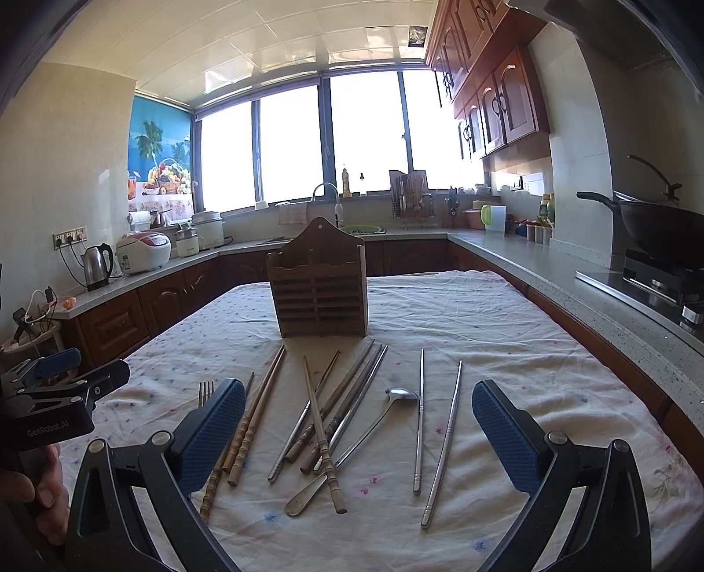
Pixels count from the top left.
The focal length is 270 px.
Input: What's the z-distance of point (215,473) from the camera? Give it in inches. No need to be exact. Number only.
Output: 7
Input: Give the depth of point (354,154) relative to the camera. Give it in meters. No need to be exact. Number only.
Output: 1.99
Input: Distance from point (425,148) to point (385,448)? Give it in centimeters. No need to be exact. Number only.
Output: 225
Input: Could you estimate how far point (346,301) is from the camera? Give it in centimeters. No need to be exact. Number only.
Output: 41
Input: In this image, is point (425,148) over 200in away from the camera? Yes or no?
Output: No.
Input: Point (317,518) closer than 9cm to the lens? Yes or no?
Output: No.
